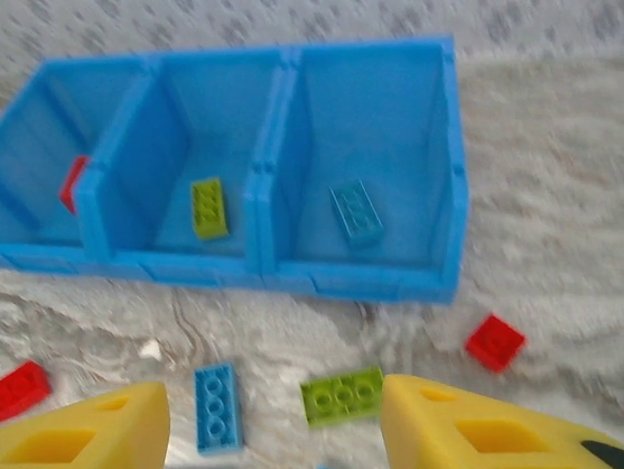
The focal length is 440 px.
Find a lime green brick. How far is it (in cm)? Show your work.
Location: (342, 396)
Edges: (340, 374), (349, 419)
Size in the image = √((349 − 340)² + (419 − 374)²) = 46 px
True size ≈ 3.2 cm
Distance from the camera = focal length × true size ÷ size in the image = 440 × 3.2 ÷ 46 = 30.6 cm
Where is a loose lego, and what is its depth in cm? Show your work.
Location: (215, 410)
Edges: (216, 365), (219, 451)
Size in the image = √((219 − 216)² + (451 − 365)²) = 86 px
True size ≈ 6.4 cm
Distance from the camera = focal length × true size ÷ size in the image = 440 × 6.4 ÷ 86 = 32.7 cm
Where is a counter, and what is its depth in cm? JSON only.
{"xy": [581, 244], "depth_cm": 38.6}
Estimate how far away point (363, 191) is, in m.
0.430
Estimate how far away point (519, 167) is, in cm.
44.5
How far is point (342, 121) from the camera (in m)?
0.490
